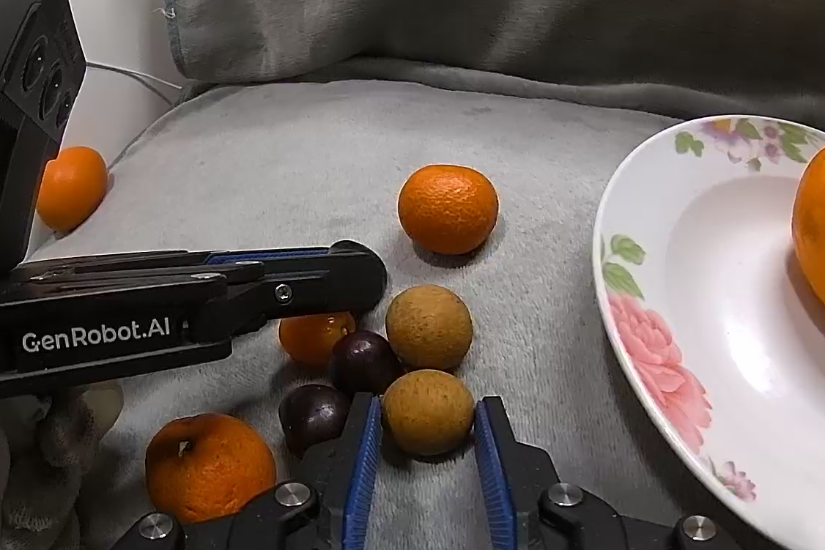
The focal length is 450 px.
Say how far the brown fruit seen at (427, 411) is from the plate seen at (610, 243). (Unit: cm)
Around 7.1 cm, point to point.
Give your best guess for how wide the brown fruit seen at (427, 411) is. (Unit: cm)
Around 2.5 cm across.
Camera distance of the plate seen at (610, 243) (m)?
That's 0.124 m.
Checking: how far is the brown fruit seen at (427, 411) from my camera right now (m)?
Somewhere near 0.116 m.
